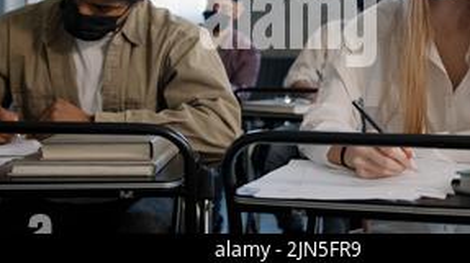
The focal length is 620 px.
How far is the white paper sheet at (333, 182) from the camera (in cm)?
89.6
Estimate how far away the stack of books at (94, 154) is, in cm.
100.8
